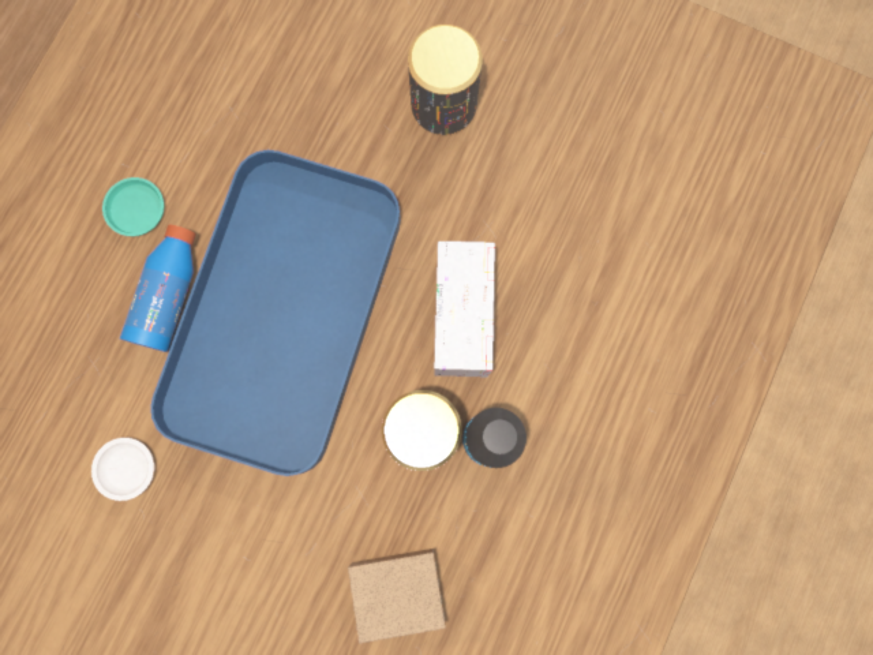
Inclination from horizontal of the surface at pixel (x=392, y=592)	0°
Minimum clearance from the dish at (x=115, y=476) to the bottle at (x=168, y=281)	4 in
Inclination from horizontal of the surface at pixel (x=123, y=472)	0°
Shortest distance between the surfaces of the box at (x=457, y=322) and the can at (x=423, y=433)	1 in
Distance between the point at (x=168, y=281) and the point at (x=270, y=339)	5 in
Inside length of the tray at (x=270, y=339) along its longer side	13 in
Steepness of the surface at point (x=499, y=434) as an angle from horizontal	0°
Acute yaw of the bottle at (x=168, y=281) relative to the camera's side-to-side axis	75°
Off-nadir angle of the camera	9°
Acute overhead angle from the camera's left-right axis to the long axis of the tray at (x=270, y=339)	73°
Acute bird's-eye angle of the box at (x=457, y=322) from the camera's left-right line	88°
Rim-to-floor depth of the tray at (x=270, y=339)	1 in
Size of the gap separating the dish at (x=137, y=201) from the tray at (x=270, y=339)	3 in
